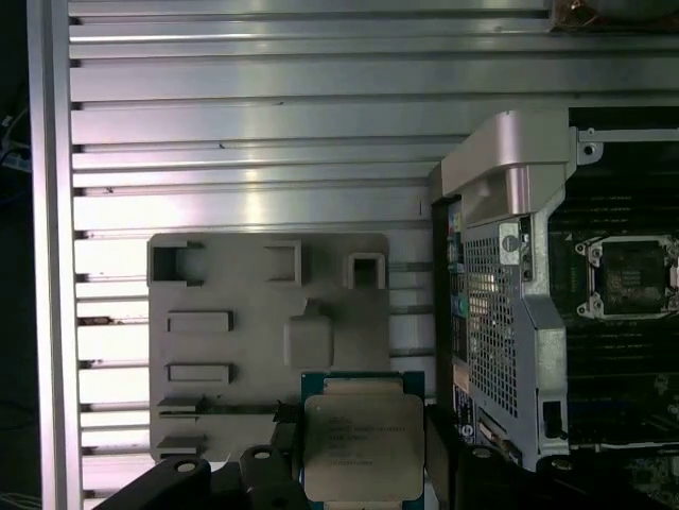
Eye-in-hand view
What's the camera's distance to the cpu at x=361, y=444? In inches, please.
~5.9 inches
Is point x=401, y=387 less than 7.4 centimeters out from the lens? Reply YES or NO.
NO
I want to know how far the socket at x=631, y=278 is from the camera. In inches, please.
~14.8 inches
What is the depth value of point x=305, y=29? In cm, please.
~39.3 centimeters
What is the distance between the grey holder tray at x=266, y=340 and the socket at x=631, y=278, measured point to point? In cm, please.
~33.5 centimeters
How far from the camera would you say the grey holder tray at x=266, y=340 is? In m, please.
~0.383 meters
